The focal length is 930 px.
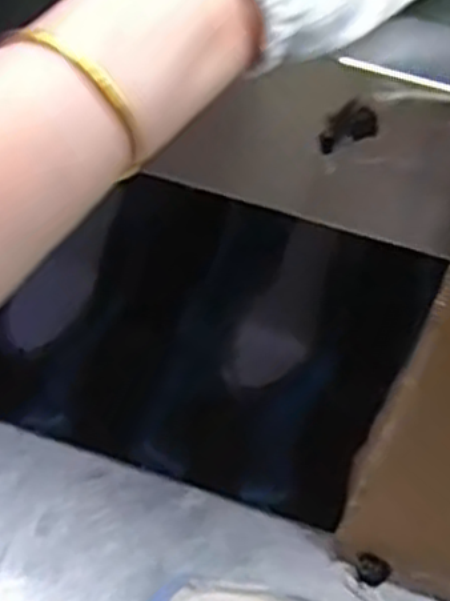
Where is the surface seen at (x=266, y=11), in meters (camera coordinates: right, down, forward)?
(0.014, -0.099, 0.319)

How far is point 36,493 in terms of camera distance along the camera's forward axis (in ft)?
2.278

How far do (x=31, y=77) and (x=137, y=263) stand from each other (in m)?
0.549

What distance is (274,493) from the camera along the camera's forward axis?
756 millimetres

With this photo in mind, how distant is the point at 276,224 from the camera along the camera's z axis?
84.8 cm

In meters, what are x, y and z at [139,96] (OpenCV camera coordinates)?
(-0.029, -0.069, 0.311)

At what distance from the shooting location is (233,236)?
84.9cm

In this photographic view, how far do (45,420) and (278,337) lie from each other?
21.2 centimetres

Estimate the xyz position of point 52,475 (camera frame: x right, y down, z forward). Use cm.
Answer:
(-13.0, 13.1, 70.5)

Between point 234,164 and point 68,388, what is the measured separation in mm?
239

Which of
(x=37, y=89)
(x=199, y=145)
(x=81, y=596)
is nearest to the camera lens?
(x=37, y=89)

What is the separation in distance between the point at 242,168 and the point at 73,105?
49.9cm

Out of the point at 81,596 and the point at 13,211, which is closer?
the point at 13,211

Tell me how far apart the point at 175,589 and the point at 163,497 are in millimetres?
78

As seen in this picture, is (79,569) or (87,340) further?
(87,340)

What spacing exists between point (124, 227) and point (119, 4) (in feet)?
1.766

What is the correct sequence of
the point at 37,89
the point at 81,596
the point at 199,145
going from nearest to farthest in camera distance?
the point at 37,89 → the point at 81,596 → the point at 199,145

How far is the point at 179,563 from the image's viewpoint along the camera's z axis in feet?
2.218

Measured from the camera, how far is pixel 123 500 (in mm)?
700

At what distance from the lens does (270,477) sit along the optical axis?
0.766 metres

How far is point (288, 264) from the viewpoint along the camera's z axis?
2.744 feet

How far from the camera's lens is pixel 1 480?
27.45 inches

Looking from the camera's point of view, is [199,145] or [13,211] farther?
[199,145]
